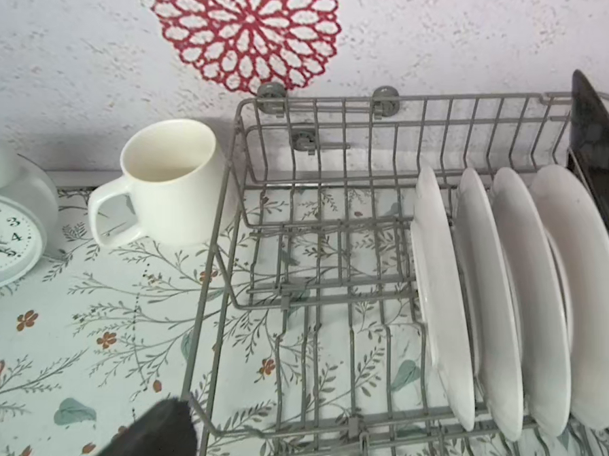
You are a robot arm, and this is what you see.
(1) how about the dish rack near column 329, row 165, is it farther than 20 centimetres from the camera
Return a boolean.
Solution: true
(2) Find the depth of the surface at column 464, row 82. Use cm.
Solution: 46.9 centimetres or so.
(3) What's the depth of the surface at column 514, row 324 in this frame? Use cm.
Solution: I'd say 24.6 centimetres.
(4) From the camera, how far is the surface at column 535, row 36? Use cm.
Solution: 41.8 centimetres from the camera.
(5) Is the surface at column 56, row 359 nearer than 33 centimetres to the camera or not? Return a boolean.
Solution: false
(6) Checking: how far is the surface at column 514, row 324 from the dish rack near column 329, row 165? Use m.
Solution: Best guess: 0.335 metres.
